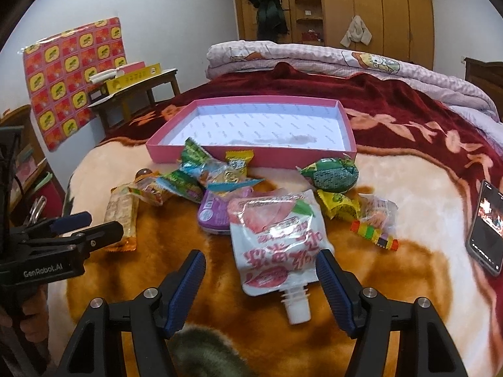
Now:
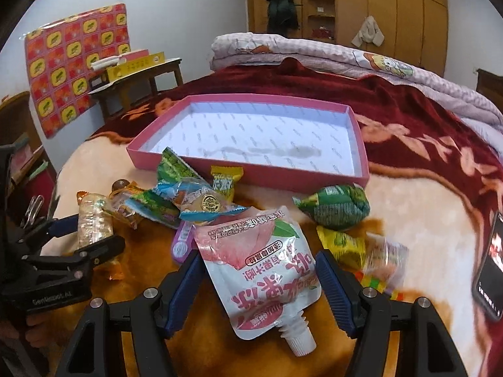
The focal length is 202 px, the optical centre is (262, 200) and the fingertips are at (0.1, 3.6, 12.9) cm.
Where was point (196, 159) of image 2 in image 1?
[213, 147]
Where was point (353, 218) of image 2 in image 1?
[346, 180]
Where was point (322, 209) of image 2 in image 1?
[320, 174]
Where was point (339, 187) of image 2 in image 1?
[333, 158]
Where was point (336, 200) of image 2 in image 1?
[330, 166]
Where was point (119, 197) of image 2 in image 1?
[147, 180]
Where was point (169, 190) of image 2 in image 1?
[194, 170]
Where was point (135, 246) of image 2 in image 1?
[162, 221]
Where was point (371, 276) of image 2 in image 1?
[367, 223]
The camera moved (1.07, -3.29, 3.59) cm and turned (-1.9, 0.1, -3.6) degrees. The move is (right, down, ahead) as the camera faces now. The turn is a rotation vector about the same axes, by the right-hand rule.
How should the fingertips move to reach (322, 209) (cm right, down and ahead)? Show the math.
Same point in image 1: (320, 174)
Lens distortion: small
Without the rotation = (320, 174) rotated by (1.9, -0.1, 3.6) degrees = (322, 171)
Shift in y = 171 - 209 = -38 px
Pixels from centre = 171 - 200 = -29 px
Depth = (focal length * move down - pixels from centre * move ahead) / shift = (202 * (-3.29) - (-29) * 3.59) / (-38) = (-664.58 - (-104.11)) / (-38) = -560.47 / (-38) = 14.7 cm
Right of the camera ~ 4.6 cm
Down from the camera ~ 0.7 cm
Offset = (right, down, depth) - fingertips = (4.6, 0.7, 14.7) - (0.1, 3.6, 12.9) = (4.5, -2.9, 1.8) cm
Between the fingers? no
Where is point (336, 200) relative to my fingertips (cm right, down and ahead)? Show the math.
Same point in image 1: (330, 166)
Lens distortion: small
Without the rotation = (330, 166) rotated by (1.9, -0.1, 3.6) degrees = (332, 163)
Shift in y = 163 - 200 = -37 px
Pixels from centre = 163 - 200 = -37 px
Depth = (focal length * move down - pixels from centre * move ahead) / shift = (202 * (-3.29) - (-37) * 3.59) / (-37) = (-664.58 - (-132.83)) / (-37) = -531.75 / (-37) = 14.4 cm
Right of the camera ~ 5.6 cm
Down from the camera ~ 0.0 cm
Offset = (right, down, depth) - fingertips = (5.6, 0.0, 14.4) - (0.1, 3.6, 12.9) = (5.5, -3.6, 1.5) cm
Between the fingers? no
